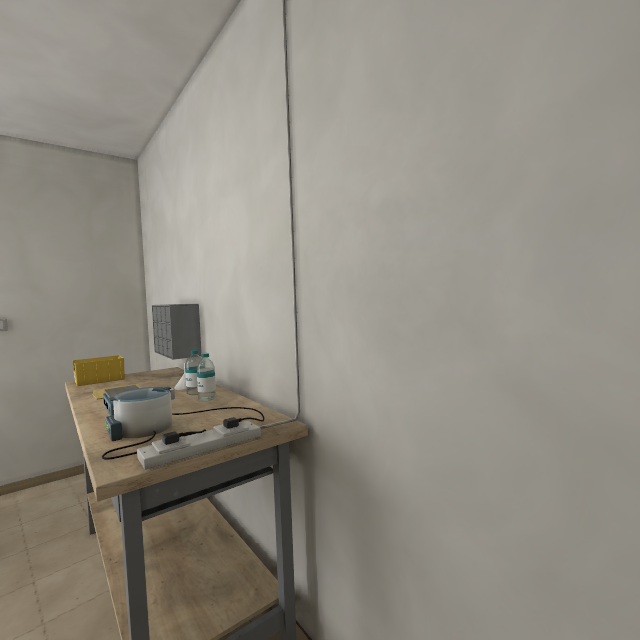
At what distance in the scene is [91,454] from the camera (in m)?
1.05

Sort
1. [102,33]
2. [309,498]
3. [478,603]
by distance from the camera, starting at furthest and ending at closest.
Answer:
[102,33] > [309,498] > [478,603]

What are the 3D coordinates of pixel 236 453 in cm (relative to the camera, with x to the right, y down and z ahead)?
(-24.9, 39.7, 107.9)

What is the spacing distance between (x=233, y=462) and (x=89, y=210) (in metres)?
2.61

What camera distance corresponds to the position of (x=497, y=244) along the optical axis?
69.8 centimetres

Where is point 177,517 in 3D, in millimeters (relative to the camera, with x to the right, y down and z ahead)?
(-707, 980, 1798)

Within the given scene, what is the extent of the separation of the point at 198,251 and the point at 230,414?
1022 millimetres

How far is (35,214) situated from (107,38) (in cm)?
156.5

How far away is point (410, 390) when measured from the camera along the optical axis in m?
0.89

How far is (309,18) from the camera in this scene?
1.11m

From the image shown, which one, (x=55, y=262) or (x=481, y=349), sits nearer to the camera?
(x=481, y=349)

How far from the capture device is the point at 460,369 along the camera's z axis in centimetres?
77.7

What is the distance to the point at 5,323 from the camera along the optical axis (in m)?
2.53

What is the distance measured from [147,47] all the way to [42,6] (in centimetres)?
38.9

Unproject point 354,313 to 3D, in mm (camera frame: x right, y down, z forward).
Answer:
(98, -18, 1031)

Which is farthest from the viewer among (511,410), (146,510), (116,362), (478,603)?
(116,362)

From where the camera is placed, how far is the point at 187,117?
200.4 centimetres

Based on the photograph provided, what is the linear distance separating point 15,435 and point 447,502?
3053 millimetres

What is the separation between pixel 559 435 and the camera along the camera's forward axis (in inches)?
24.94

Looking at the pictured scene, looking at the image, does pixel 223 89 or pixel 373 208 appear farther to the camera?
pixel 223 89

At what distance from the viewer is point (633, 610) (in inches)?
22.30

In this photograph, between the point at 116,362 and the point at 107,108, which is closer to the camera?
the point at 116,362

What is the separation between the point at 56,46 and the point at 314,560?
2.44m
